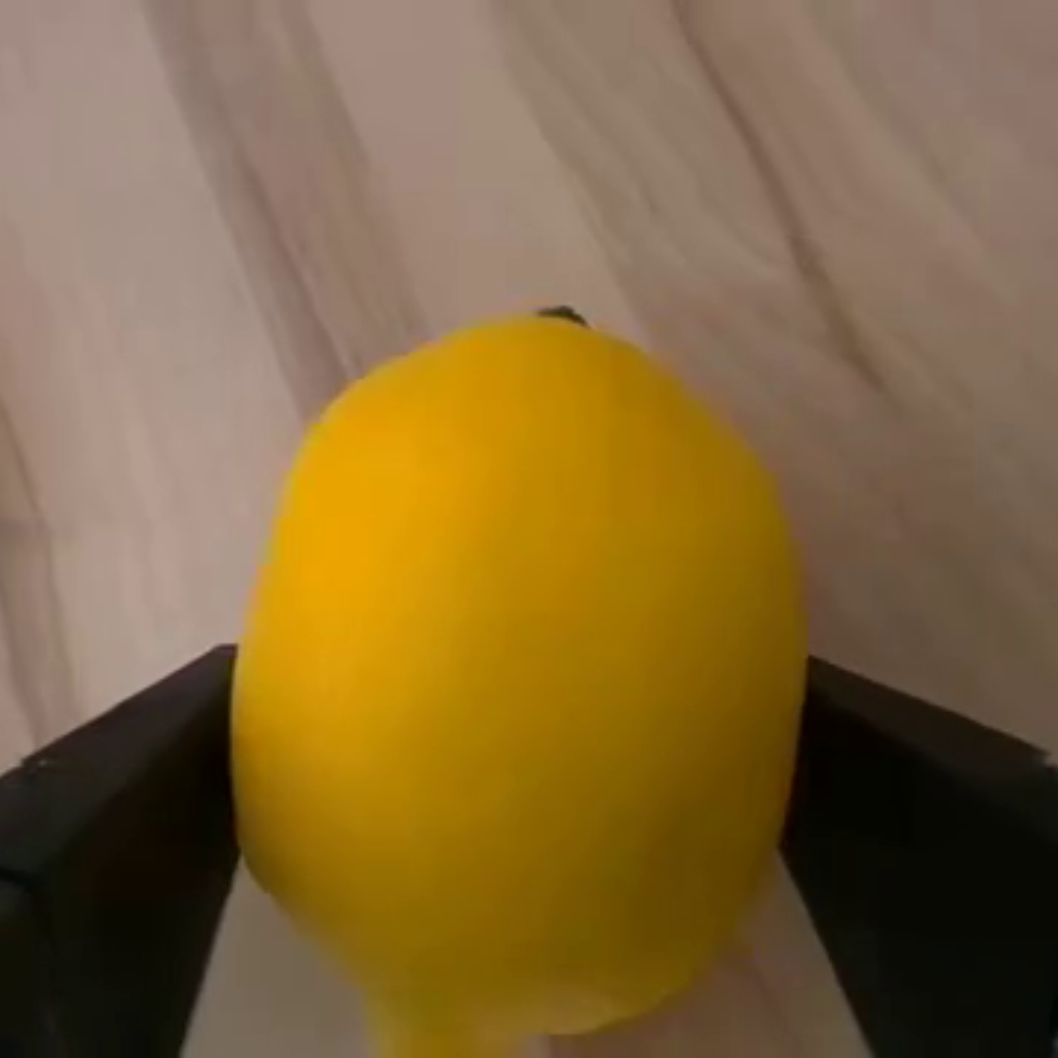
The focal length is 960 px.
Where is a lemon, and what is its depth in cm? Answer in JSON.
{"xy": [521, 656], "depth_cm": 7.6}
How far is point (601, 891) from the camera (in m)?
0.077
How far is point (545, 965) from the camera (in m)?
0.079
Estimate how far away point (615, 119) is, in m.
0.135
